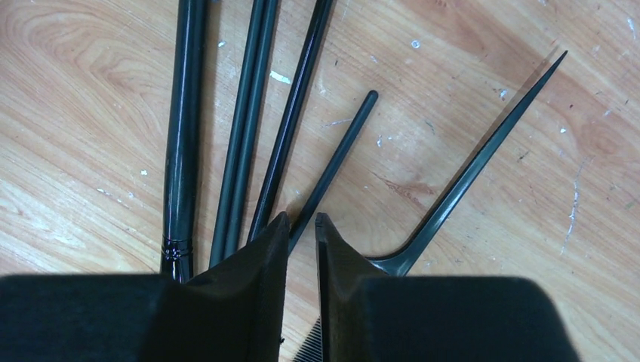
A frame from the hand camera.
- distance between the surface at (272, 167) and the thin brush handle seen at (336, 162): 0.03 metres
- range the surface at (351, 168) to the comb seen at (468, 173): 0.05 metres
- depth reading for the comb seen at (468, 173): 0.14 metres
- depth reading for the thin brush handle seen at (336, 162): 0.14 metres
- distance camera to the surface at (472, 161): 0.14 metres
